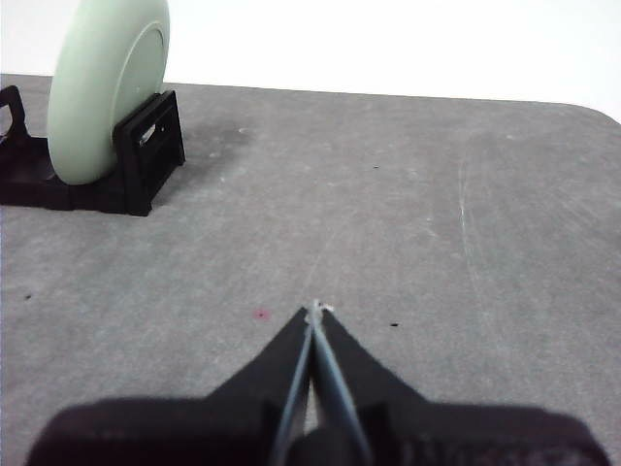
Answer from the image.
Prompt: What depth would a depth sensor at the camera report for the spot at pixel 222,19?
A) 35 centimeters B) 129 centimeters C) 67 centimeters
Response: C) 67 centimeters

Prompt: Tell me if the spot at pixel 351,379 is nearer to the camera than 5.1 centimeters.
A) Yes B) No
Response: B) No

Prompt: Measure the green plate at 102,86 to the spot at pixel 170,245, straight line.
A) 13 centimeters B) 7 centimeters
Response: A) 13 centimeters

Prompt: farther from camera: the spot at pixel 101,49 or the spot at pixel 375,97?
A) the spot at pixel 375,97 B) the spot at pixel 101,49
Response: A) the spot at pixel 375,97

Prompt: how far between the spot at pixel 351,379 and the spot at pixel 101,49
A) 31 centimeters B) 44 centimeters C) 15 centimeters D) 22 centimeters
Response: A) 31 centimeters

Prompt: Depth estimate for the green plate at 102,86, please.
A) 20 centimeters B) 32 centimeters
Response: B) 32 centimeters

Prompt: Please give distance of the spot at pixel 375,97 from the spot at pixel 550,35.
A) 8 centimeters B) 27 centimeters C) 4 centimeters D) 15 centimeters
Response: B) 27 centimeters

